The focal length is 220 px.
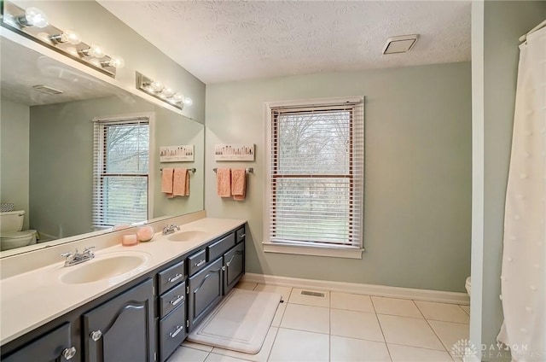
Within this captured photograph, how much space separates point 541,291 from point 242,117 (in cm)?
270

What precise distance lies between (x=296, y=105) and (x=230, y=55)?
0.84m

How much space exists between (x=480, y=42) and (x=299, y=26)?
1.20 m

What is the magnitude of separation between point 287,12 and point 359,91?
1.17m

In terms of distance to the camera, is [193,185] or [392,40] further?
[193,185]

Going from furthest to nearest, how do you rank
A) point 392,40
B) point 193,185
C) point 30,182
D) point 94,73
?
point 193,185 > point 392,40 > point 94,73 > point 30,182

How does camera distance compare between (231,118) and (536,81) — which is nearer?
(536,81)

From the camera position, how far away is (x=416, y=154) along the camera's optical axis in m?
2.26

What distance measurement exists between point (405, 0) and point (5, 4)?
228cm

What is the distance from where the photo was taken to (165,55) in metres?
2.14

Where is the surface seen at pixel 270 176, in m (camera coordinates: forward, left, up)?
(2.57, 0.02, 0.05)

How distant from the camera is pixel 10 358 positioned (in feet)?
2.35

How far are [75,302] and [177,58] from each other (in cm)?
217

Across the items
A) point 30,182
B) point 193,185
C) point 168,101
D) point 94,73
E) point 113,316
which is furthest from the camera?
point 193,185

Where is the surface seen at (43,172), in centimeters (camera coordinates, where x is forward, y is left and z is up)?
(132, 138, 5)

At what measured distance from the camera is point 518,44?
1.32m

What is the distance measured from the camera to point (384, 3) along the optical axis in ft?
4.94

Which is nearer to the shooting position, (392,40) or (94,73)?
(94,73)

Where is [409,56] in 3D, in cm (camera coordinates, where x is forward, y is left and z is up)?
(210, -130, 118)

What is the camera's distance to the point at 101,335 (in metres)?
1.01

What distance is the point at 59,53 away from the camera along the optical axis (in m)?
1.33

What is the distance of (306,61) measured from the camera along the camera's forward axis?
223 cm

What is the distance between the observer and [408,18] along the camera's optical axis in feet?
5.35
